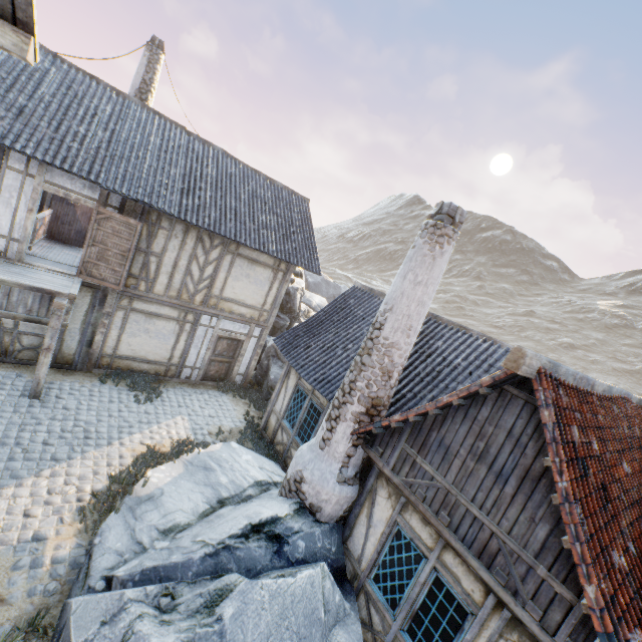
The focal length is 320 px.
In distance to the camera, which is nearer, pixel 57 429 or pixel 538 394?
pixel 538 394

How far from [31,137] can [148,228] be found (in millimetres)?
3224

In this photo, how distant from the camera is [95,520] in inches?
243

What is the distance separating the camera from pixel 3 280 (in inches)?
292

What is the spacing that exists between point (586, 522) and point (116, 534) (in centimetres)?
715

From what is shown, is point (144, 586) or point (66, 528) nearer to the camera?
point (144, 586)

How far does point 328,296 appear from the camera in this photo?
1549 inches

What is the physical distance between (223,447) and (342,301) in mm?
6152

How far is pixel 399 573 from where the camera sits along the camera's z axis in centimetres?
551

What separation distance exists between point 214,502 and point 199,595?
2789mm

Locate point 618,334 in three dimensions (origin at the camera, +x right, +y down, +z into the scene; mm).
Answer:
(55159, 2511, 59531)

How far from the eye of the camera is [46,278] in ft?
28.0

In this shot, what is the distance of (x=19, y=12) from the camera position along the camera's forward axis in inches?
136

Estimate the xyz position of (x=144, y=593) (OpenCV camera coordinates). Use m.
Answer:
(-2.31, 3.58, 4.22)

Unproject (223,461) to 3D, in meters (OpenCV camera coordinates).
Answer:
(-2.59, 3.73, 8.48)

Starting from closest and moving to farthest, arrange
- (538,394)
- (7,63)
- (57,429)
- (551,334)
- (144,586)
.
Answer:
(538,394)
(144,586)
(57,429)
(7,63)
(551,334)

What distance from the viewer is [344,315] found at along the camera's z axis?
10969 millimetres

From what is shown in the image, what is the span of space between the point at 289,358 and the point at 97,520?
5.73 metres

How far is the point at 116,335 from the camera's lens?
35.2ft

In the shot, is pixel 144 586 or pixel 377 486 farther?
pixel 377 486

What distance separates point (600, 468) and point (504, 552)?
197 cm

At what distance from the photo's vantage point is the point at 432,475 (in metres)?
5.25

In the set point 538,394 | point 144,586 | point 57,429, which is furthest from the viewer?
point 57,429
